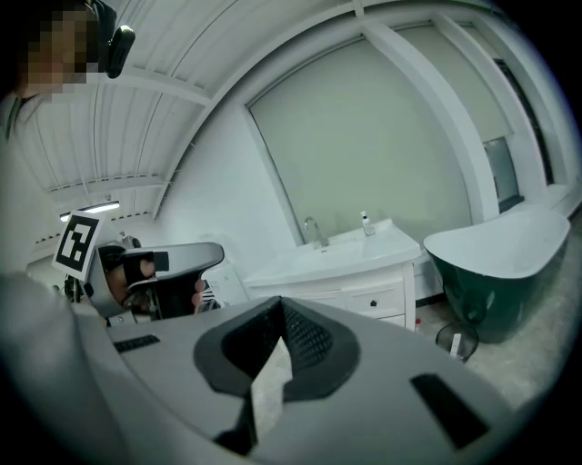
Can you tell me whether the surface at column 163, row 193 or the surface at column 246, row 272 is closer to the camera? surface at column 246, row 272
Can you tell me whether the surface at column 350, row 121 or the surface at column 168, row 235 is closer to the camera? surface at column 350, row 121
Can you tell me whether the surface at column 259, row 206 or the surface at column 347, row 187 is closer to the camera? surface at column 347, row 187
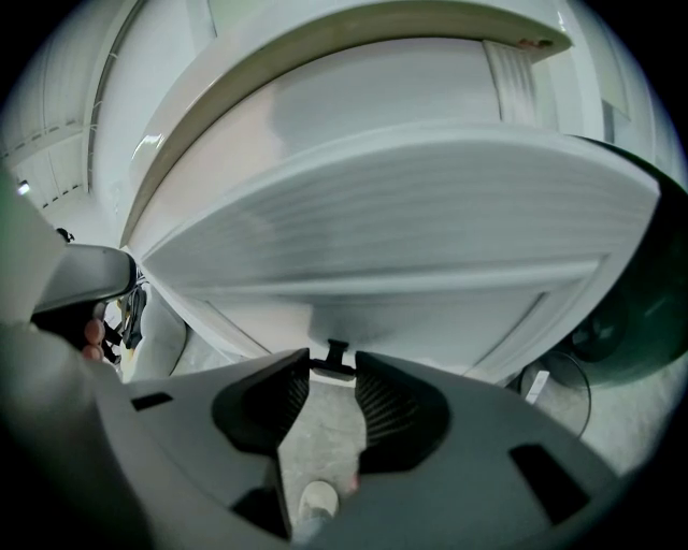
Can you tell me whether the surface at column 346, row 427 or the surface at column 195, row 326 is closer to the camera? surface at column 346, row 427
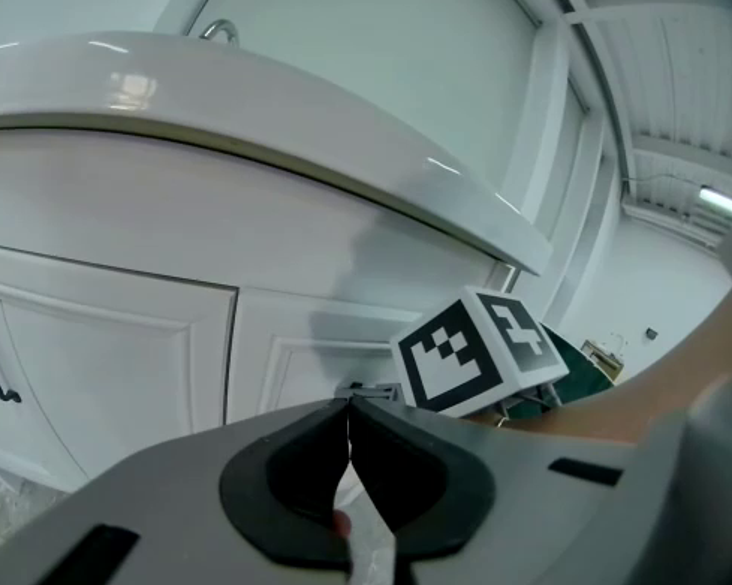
Can you tell me whether the surface at column 482, row 184 or the surface at column 177, row 168 is closer to the camera? surface at column 177, row 168
